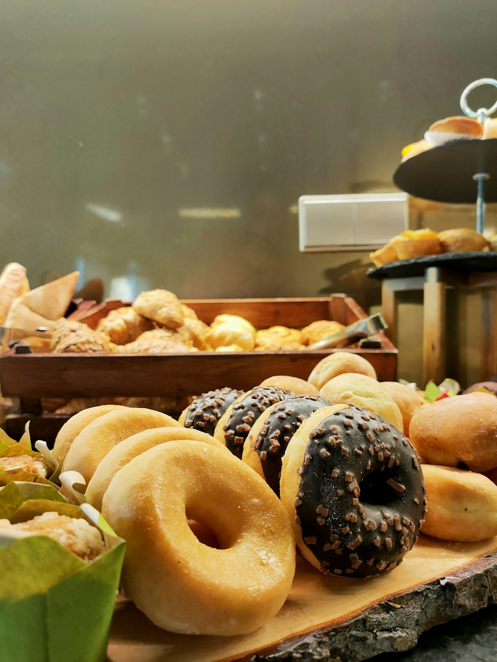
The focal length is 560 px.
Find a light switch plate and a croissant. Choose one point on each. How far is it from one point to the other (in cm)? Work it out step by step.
Light switch plate: at (351, 220), depth ≈ 83.5 cm
Croissant: at (124, 325), depth ≈ 68.8 cm
Offset across the image ≈ 34.2 cm
Depth offset = 83.5 - 68.8 = 14.7 cm
Distance = sqrt(offset across the image^2 + depth offset^2) = sqrt(34.2^2 + 14.7^2) = 37.2 cm
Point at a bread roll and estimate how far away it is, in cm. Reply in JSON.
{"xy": [363, 396], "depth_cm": 38.4}
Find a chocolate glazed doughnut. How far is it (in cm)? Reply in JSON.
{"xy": [353, 491], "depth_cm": 28.6}
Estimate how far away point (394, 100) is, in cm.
85.1
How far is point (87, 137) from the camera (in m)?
0.878
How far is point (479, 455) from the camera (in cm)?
35.5
